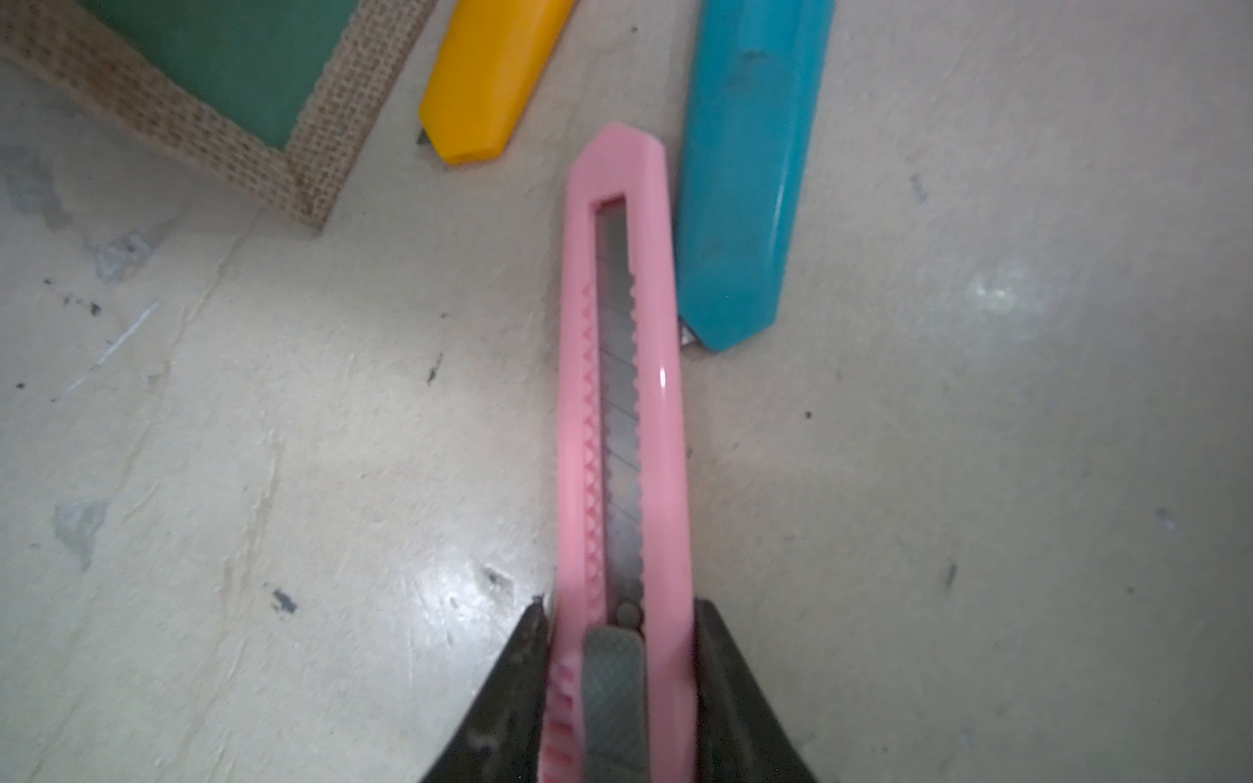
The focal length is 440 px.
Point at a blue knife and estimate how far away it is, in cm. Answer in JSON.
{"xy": [739, 168], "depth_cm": 9.5}
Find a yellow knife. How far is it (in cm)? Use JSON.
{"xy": [489, 81], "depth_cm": 10.5}
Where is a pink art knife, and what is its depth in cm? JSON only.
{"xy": [624, 405], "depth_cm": 9.4}
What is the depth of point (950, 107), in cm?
10.1
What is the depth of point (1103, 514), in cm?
9.5
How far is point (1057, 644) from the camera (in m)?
0.094
